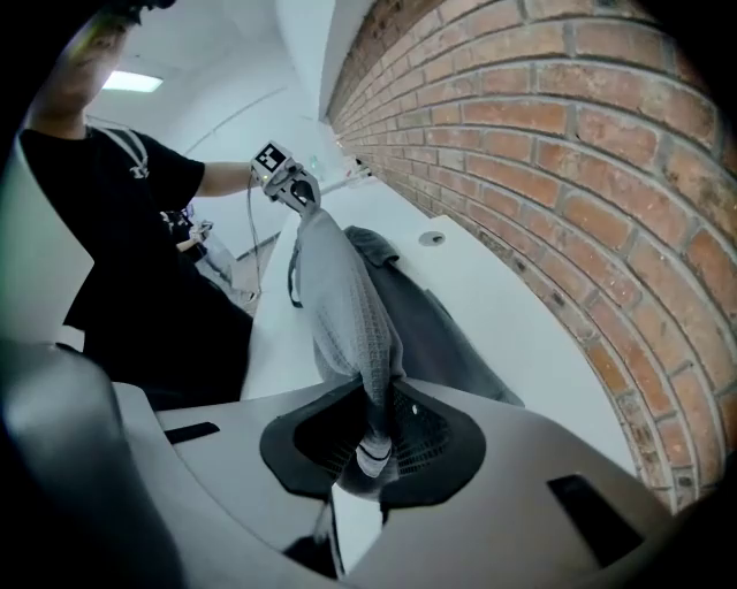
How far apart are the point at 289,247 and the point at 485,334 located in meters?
0.706

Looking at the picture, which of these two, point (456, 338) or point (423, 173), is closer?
point (456, 338)

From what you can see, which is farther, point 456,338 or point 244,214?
point 244,214

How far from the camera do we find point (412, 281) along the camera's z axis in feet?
1.100

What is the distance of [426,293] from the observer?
0.981 ft

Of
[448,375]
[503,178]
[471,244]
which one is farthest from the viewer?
[471,244]

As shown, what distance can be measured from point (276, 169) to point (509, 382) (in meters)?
0.551

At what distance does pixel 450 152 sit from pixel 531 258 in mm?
325

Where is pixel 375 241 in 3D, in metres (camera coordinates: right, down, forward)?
(-0.004, -0.131, 0.419)

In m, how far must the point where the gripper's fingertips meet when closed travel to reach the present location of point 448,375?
0.137

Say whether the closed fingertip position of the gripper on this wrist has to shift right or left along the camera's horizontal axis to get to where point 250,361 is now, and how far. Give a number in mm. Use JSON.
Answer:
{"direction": "left", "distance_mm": 281}

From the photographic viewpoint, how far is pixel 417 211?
54.1 centimetres

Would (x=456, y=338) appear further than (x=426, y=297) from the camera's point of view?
No

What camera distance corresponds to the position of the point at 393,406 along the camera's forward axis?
9.4cm

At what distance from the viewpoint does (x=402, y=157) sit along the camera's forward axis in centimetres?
60.8

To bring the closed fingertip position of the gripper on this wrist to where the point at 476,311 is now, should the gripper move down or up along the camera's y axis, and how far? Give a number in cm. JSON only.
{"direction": "up", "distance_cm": 2.5}

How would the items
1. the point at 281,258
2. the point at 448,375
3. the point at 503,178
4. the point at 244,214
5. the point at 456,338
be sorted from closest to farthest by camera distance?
1. the point at 448,375
2. the point at 456,338
3. the point at 503,178
4. the point at 281,258
5. the point at 244,214

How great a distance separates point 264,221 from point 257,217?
13.5 centimetres

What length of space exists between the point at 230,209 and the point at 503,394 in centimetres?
376.7

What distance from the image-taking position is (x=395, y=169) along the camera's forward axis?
737 millimetres

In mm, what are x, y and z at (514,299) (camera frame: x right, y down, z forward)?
(230, 10, 251)

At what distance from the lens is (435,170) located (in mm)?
457

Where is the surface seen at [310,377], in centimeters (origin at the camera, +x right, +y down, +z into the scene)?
(-11.5, 14.4, 27.0)

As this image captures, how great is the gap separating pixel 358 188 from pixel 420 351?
983 mm

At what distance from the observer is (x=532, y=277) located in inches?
11.56

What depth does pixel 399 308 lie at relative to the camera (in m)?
0.284

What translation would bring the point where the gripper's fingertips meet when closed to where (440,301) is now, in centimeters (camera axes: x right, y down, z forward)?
(11.5, -3.9, 18.4)
